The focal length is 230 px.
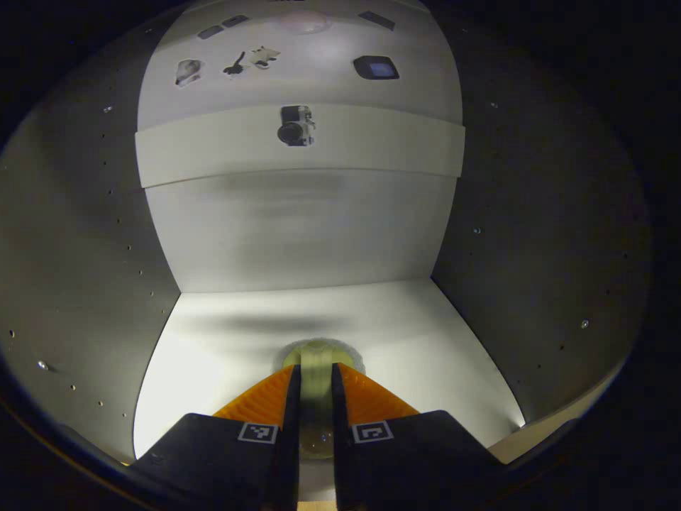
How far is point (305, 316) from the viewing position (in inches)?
9.56

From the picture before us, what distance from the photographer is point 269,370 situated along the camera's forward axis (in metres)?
0.177

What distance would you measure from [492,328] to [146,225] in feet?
1.277

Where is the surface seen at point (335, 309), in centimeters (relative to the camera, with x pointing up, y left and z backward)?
(-7.1, 0.4, -25.6)

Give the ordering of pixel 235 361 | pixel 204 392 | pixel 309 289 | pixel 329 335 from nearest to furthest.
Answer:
1. pixel 204 392
2. pixel 235 361
3. pixel 329 335
4. pixel 309 289

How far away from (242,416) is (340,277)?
0.222 meters

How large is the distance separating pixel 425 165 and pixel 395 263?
140 mm

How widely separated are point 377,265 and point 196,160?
0.798 ft

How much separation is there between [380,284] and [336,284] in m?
0.061

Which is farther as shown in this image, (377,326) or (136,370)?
(377,326)

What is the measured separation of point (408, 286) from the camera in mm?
303

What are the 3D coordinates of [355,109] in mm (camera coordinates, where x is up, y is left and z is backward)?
(155, -19, -173)

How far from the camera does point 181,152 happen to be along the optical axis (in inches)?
6.23

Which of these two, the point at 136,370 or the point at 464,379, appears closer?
the point at 136,370

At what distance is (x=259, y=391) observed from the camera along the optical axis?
0.310 ft

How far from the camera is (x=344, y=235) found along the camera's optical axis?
24.8cm

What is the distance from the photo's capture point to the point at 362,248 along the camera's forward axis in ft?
0.859

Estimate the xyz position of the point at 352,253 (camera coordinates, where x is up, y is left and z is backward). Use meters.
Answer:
(0.003, -0.014, -0.262)

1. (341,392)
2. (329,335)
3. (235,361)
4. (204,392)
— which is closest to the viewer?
(341,392)

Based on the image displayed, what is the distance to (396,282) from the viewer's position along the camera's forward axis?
307mm

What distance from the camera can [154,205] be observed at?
7.05 inches

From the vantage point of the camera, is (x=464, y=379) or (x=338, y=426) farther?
(x=464, y=379)

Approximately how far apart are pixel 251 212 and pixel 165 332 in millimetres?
184
